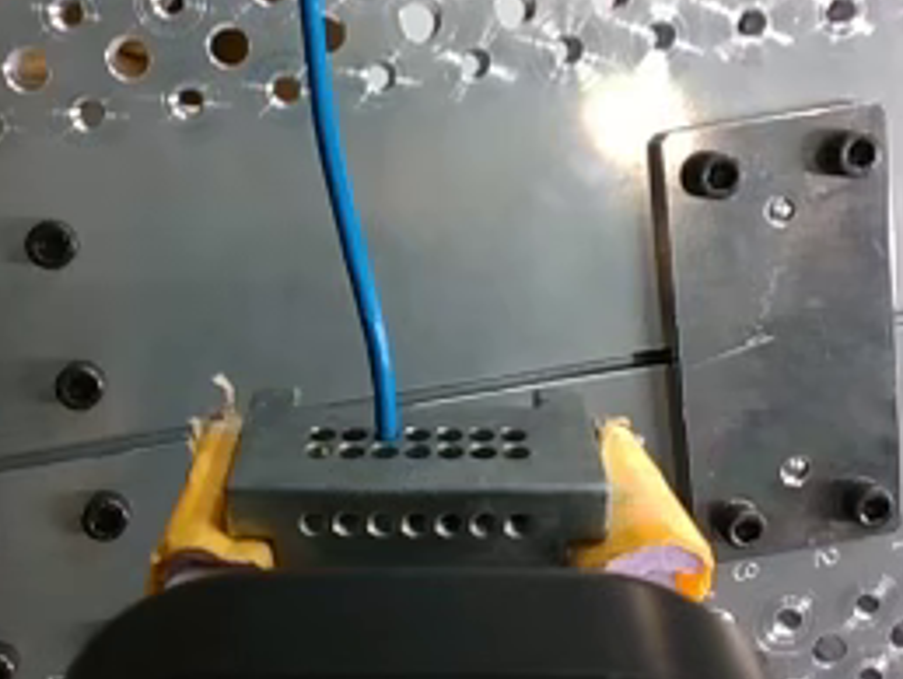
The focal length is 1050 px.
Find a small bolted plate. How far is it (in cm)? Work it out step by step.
Position in the image: (778, 302)
Edges: (765, 120), (807, 545)
Size in pixels = sqrt((807 - 765)^2 + (545 - 120)^2) = 427 px
Real size ≈ 9.9 cm
Depth = focal length * real size / size in pixels = 1050 * 9.9 / 427 = 24.3 cm
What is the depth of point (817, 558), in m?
0.254
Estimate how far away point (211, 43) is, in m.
0.215
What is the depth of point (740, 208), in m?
0.230
